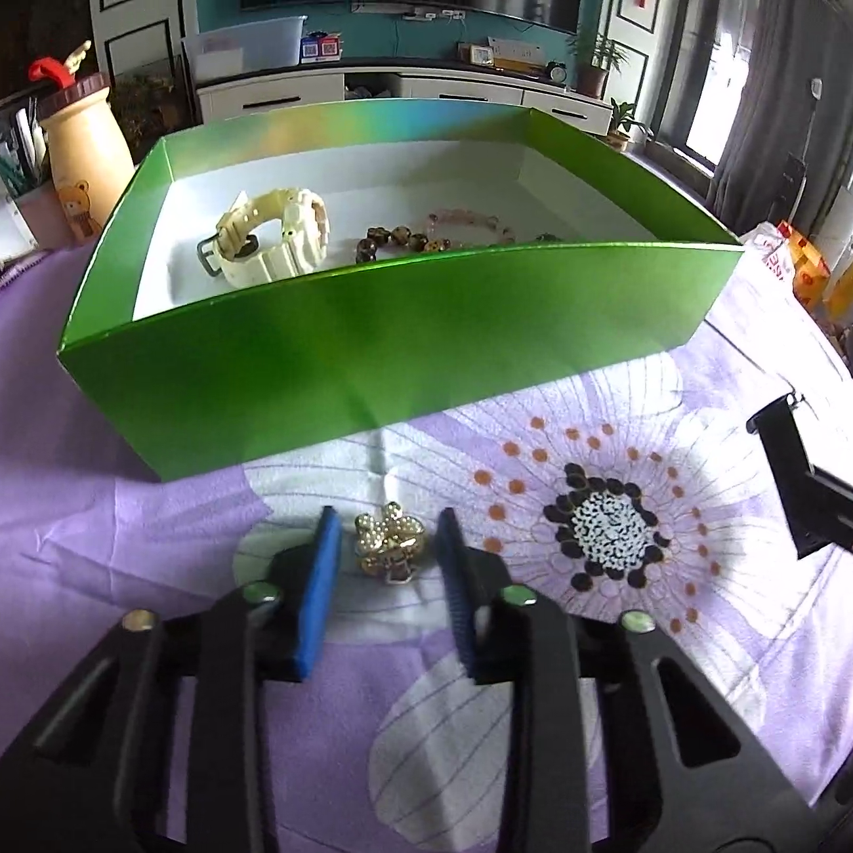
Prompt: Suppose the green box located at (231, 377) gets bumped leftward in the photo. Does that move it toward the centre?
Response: no

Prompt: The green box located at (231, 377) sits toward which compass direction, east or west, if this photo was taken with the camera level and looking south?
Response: east

